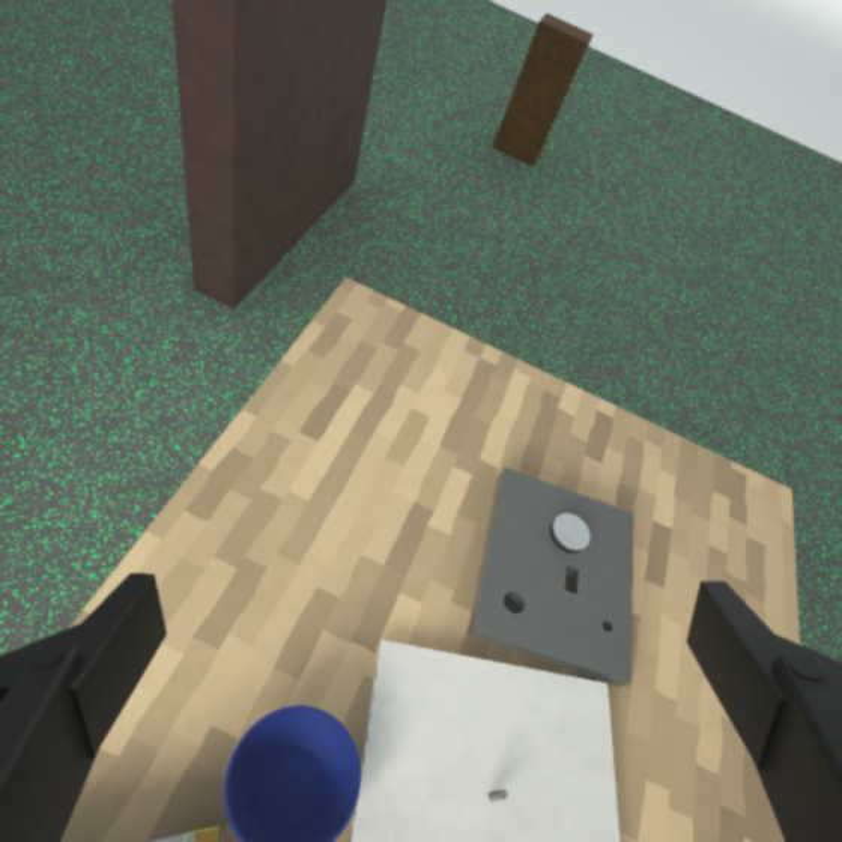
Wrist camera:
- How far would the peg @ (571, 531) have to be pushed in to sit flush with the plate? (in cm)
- 0.9 cm
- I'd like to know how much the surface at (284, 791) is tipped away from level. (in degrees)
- 0°
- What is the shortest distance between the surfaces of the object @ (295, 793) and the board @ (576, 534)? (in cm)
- 13.7 cm
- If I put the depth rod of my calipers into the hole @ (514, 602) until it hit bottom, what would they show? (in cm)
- 1.4 cm
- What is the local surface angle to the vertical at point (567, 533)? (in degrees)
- 90°
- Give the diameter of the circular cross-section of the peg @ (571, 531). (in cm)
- 3.8 cm
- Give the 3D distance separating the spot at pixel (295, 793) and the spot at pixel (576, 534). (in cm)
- 32.3 cm
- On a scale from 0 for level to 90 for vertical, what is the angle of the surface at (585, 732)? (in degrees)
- 0°
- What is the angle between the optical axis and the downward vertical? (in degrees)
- 38°
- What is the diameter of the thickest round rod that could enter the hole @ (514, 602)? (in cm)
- 2.0 cm
